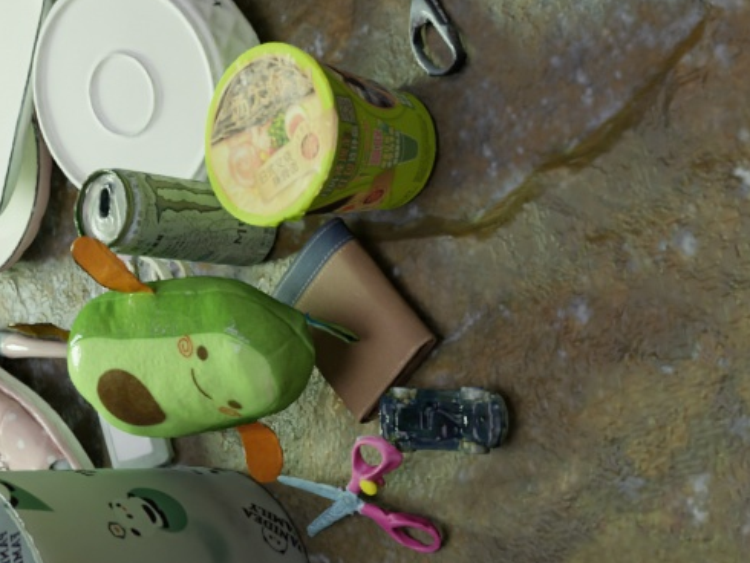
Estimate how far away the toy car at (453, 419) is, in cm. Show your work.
Edge pixels: (378, 419), (510, 419)
Physical size ≈ 8.3 cm
Size in pixels = 510 - 378 = 132 px
Focal length ≈ 1400 px
Depth = focal length × physical size / size in pixels = 1400 × 8.3 / 132 = 88.0 cm
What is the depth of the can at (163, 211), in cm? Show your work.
Edge pixels: (75, 206), (277, 231)
Physical size ≈ 14.2 cm
Size in pixels = √((277 - 75)² + (231 - 206)²) = 204 px
Depth = focal length × physical size / size in pixels = 1400 × 14.2 / 204 = 97.5 cm
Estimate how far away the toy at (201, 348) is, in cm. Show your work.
Edge pixels: (2, 353), (358, 340)
Physical size ≈ 24.2 cm
Size in pixels = √((358 - 2)² + (353 - 340)²) = 356 px
Depth = focal length × physical size / size in pixels = 1400 × 24.2 / 356 = 95.2 cm
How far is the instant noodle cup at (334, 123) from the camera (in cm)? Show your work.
Edge pixels: (204, 139), (437, 139)
Physical size ≈ 14.8 cm
Size in pixels = 437 - 204 = 233 px
Depth = focal length × physical size / size in pixels = 1400 × 14.8 / 233 = 88.9 cm
